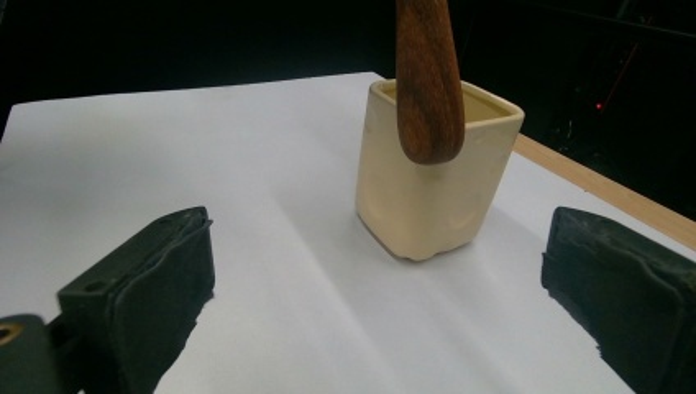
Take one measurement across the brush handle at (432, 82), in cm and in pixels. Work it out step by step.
True size ≈ 2.9 cm
Endpoints: (396, 82), (460, 82)
Size in the image = 460 - 396 = 64 px
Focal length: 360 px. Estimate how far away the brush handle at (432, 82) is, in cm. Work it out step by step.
Distance = focal length · true size / size in the image = 360 · 2.9 / 64 = 16.3 cm
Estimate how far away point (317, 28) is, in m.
0.639
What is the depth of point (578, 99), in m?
1.613
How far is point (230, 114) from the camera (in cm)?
43.9
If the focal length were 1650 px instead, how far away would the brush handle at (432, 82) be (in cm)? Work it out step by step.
Distance = focal length · true size / size in the image = 1650 · 2.9 / 64 = 74.8 cm
